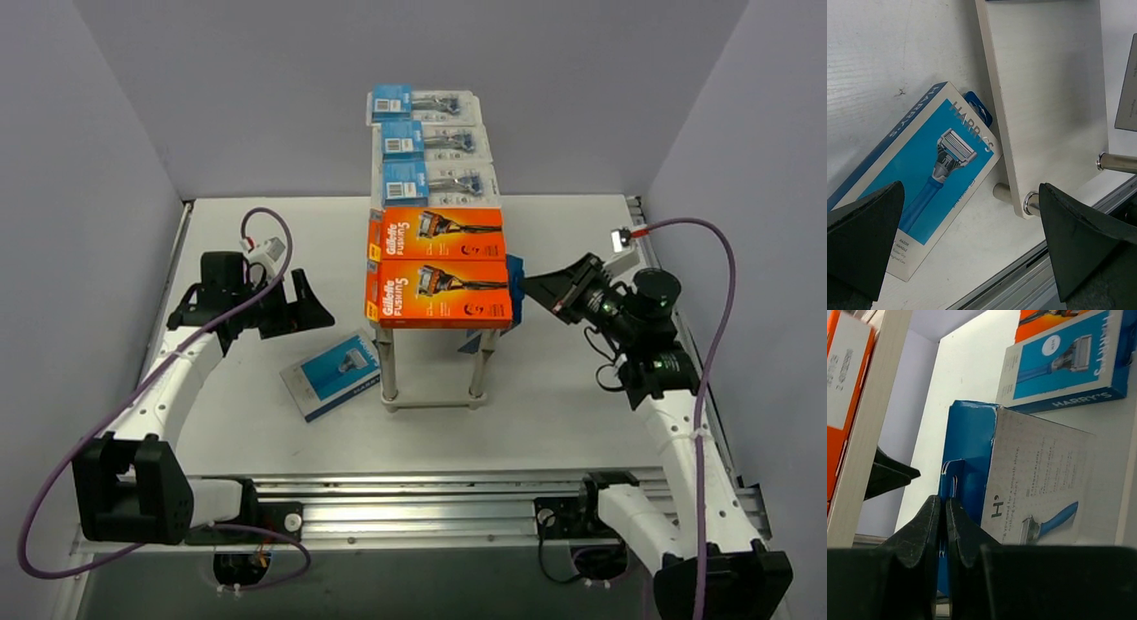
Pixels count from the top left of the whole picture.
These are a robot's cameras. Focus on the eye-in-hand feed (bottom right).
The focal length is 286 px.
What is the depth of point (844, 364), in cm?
15.4
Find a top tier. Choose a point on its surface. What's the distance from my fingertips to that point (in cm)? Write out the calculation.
Where the fingertips would meet: pixel (938, 496), depth ≈ 14.9 cm
Top tier: pixel (873, 433), depth ≈ 16.2 cm
Ahead = object depth − fingertip depth = 16.2 − 14.9 = 1.3 cm
Right of the fingertips ≈ -3.7 cm
Down from the fingertips ≈ -3.4 cm
Total distance = √(ahead² + right² + down²) = √(1.3² + (-3.7)² + (-3.4)²) = 5.2 cm
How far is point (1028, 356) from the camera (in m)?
0.41
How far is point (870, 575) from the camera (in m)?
0.04
